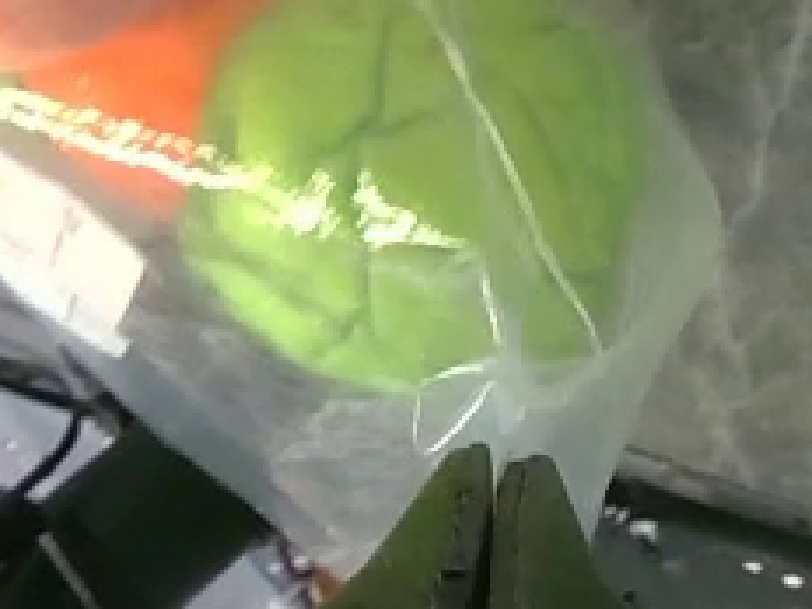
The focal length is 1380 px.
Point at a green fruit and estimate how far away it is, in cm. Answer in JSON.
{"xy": [425, 131], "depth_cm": 19.3}
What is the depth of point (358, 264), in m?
0.198
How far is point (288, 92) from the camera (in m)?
0.189
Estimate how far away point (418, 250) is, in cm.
19.7
